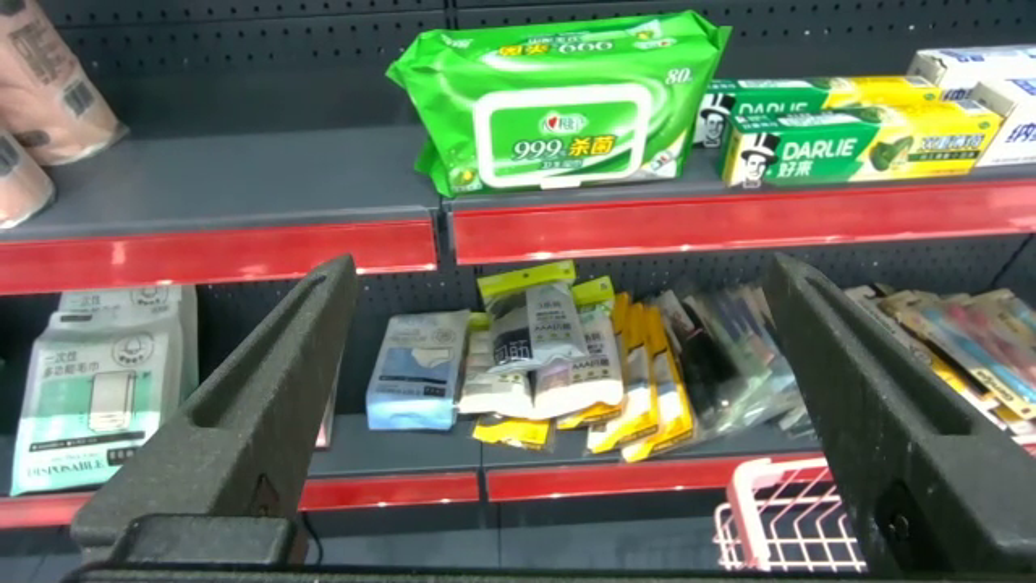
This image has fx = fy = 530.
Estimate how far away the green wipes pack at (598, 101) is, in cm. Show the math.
Physical size ≈ 19.1 cm
Opposite edges: (419, 115), (702, 94)
Size in the image = √((702 − 419)² + (115 − 94)²) = 284 px
Depth = focal length × physical size / size in the image = 530 × 19.1 / 284 = 35.6 cm
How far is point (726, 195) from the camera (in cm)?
40.8
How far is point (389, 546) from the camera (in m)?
0.995
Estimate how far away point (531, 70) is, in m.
0.334
